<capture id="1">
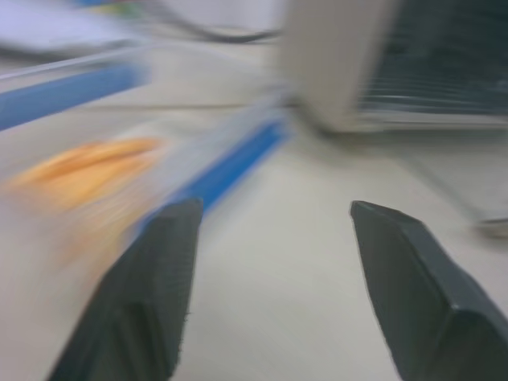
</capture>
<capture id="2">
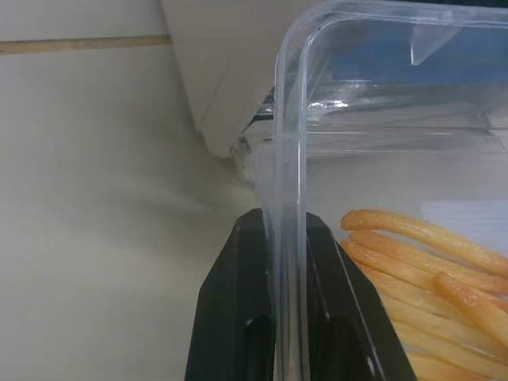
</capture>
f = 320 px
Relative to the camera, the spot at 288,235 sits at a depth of 2.9 inches.
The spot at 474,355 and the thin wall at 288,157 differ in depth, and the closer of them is the thin wall at 288,157.
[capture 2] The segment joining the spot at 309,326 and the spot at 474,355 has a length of 3.7 inches.
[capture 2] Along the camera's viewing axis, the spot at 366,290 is 2.5 inches out.
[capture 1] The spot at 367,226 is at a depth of 3.6 inches.
